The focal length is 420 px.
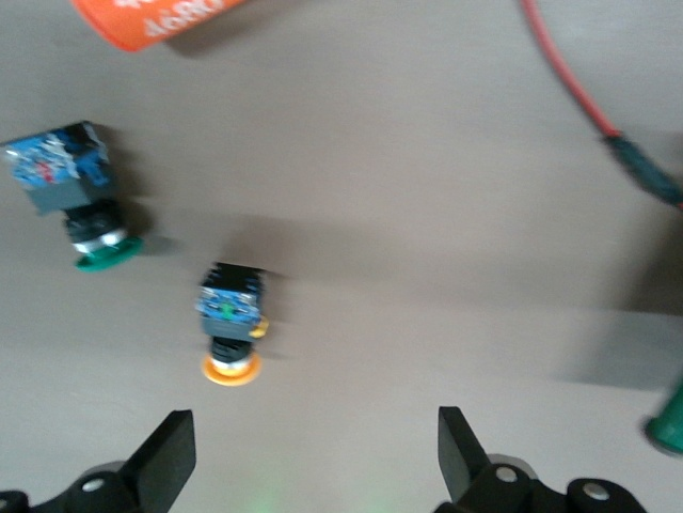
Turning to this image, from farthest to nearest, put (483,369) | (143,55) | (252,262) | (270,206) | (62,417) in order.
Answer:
(62,417) → (483,369) → (252,262) → (270,206) → (143,55)

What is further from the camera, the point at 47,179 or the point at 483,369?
the point at 483,369

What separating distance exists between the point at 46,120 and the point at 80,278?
10.8 centimetres

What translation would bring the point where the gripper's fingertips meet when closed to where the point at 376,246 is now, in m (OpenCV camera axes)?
(0.030, -0.072, 0.096)

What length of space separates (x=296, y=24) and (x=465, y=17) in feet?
0.26

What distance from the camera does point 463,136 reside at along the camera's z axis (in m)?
0.22

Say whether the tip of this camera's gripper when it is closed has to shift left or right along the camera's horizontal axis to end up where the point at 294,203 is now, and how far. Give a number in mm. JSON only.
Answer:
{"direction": "left", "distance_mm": 20}

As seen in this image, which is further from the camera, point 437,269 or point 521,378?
point 521,378

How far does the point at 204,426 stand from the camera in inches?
14.41

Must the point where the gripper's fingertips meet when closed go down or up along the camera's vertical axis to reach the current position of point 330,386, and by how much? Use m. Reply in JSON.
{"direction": "down", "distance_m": 0.037}

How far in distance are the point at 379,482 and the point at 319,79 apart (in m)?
0.36

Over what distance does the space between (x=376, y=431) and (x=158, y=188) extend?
26.0cm

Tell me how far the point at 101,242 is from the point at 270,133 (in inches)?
4.54

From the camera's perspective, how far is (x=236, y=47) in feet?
0.67

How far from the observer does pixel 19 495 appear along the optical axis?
0.10 meters

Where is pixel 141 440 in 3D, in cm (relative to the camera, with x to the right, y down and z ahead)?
(-18.9, 16.7, 38.1)

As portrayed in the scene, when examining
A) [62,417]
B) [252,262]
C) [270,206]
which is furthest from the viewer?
[62,417]

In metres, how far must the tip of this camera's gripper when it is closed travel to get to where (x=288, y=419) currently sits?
0.21

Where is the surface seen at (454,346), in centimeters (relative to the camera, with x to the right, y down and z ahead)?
(8.0, 6.2, 30.1)

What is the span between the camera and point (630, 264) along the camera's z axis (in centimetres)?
25.7

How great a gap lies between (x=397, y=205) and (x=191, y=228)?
5.09 inches

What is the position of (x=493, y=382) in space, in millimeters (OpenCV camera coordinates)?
(115, 93, 319)

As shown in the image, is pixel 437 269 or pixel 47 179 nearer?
pixel 47 179

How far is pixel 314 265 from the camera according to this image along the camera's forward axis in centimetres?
27.0

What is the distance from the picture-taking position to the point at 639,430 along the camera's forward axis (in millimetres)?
340

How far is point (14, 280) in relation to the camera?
287mm

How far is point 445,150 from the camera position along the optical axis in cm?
22.5
